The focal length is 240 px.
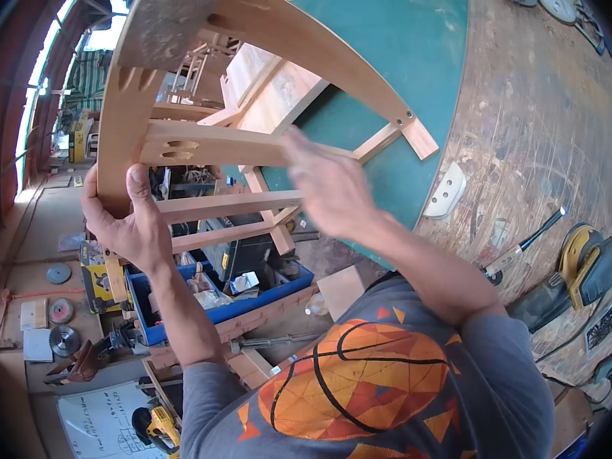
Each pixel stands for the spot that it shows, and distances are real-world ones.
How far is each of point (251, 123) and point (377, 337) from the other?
0.560 metres

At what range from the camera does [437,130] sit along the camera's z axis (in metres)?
0.353

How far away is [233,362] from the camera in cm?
110.0

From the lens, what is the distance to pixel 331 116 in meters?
0.484

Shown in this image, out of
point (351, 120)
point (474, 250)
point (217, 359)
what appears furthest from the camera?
point (351, 120)

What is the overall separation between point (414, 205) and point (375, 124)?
18.2cm

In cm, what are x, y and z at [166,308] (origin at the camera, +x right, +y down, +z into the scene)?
(-18.1, 10.5, 25.6)

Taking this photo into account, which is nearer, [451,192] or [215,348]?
[215,348]

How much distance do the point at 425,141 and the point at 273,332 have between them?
134.4 centimetres

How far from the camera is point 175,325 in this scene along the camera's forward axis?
10.67 inches

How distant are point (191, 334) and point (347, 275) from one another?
109.0cm

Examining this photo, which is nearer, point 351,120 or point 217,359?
point 217,359

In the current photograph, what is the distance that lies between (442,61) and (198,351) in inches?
26.72

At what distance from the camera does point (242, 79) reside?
24.74 inches

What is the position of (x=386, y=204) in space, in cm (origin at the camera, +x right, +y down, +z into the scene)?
(15.6, -4.7, 43.5)

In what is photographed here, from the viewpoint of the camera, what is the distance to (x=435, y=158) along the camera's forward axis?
14.21 inches

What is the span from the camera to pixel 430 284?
261 mm

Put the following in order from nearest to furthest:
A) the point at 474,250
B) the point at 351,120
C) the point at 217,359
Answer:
the point at 217,359, the point at 474,250, the point at 351,120

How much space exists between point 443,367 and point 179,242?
1.561 feet

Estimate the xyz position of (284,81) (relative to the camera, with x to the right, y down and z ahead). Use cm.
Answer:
(-4.9, -34.6, 47.3)

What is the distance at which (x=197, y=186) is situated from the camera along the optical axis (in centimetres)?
223.0

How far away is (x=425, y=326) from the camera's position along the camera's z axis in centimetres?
29.8
